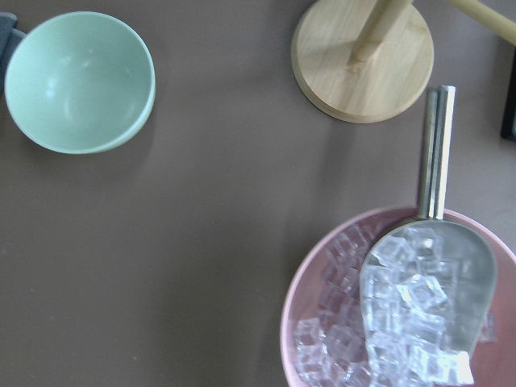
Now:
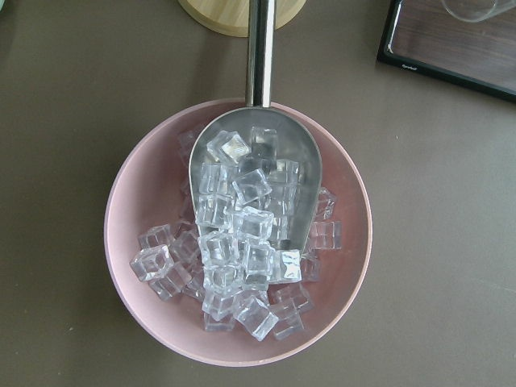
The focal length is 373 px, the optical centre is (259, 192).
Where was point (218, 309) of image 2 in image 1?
out of view
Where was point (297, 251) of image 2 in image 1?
[466, 355]
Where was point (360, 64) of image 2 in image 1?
[484, 143]
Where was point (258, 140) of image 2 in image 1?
[423, 245]
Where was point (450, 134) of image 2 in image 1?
out of view
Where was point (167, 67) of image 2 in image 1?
[296, 156]
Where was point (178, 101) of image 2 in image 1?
[308, 189]
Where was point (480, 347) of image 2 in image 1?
out of view
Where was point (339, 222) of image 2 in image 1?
[492, 315]
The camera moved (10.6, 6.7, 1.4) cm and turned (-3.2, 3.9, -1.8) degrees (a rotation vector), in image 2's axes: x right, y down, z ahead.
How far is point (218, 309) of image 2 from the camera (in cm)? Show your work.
Same point in image 1: out of view, so can't triangulate
Estimated depth ≈ 29.1 cm
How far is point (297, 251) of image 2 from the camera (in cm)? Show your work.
Same point in image 1: (466, 355)
Lens distortion: small
With the camera's turn undone = (466, 355) rotated by (3.2, -3.9, 1.8) degrees = (425, 331)
Disparity in x = 425 - 297 = 128 px
Pixels from centre = 425 - 259 = 166 px
Depth = (focal length × move right - pixels from centre × move ahead) / disparity = (373 × 10.6 - 166 × 1.4) / 128 = (3953.8 - 232.4) / 128 = 3721.4 / 128 = 29.1 cm
